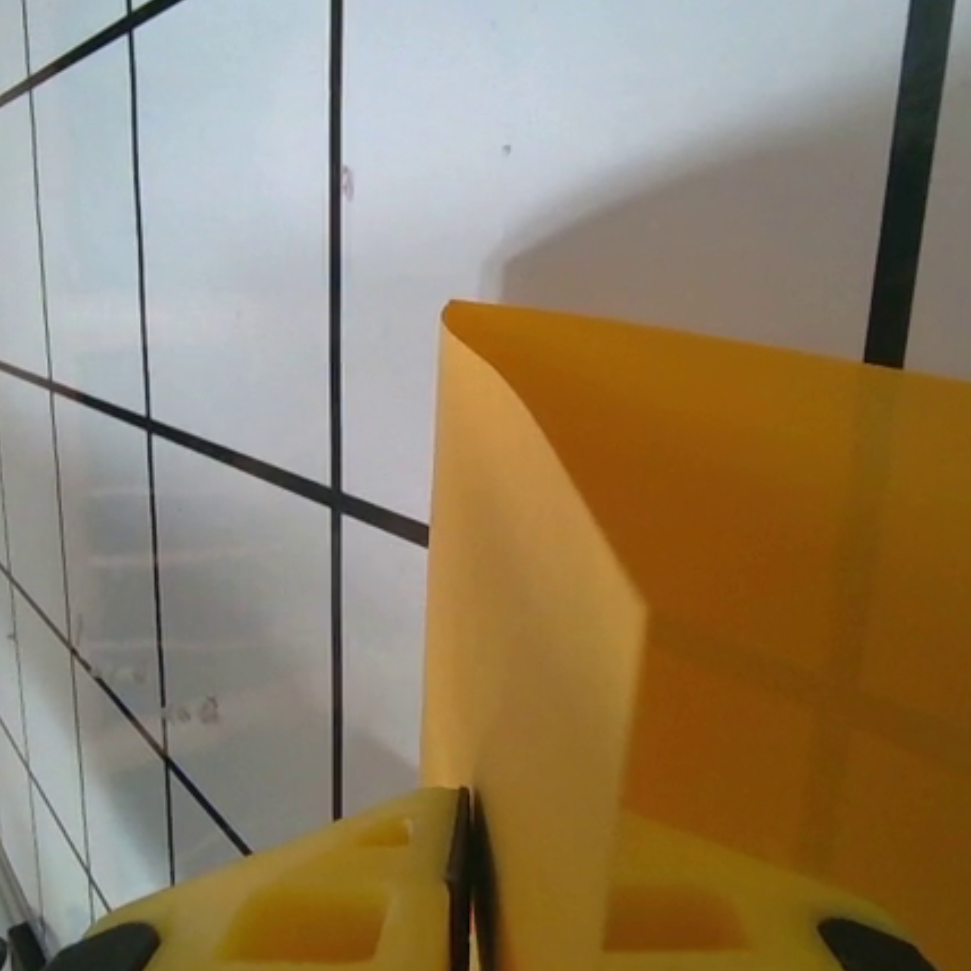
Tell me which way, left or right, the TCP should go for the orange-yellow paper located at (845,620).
right
